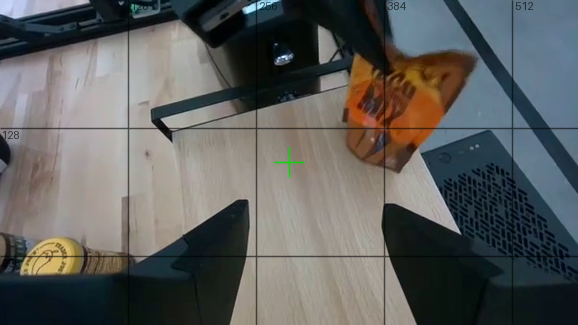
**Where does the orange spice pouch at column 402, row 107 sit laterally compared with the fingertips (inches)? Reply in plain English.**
Measured sideways from the fingers, the position of the orange spice pouch at column 402, row 107 is 2.3 inches right.

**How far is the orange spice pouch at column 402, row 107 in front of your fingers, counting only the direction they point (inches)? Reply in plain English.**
Along the tool axis, the orange spice pouch at column 402, row 107 sits beyond the tool tip by 3.3 inches.

